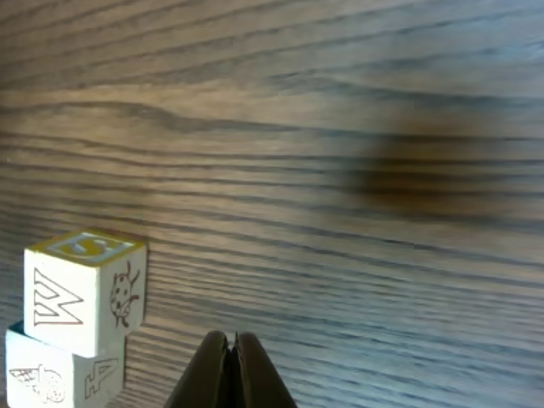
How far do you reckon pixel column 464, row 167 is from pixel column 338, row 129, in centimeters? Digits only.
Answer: 3.4
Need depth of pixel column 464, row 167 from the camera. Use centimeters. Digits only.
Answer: 12.5
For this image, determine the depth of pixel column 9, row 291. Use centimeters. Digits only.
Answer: 18.7
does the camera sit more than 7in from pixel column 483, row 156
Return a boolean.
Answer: False
